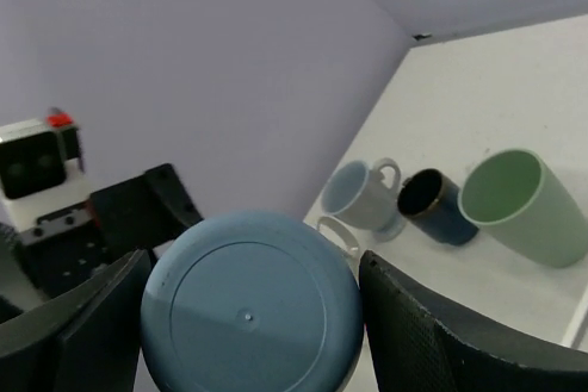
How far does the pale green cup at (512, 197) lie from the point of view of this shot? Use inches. 17.4 in
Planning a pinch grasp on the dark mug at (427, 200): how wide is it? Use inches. 2.4 in
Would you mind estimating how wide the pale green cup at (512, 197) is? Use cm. 6.8 cm
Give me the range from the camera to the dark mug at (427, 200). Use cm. 54.2 cm
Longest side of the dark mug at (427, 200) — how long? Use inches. 3.7 in
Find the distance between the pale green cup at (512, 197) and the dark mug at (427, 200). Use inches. 4.3 in
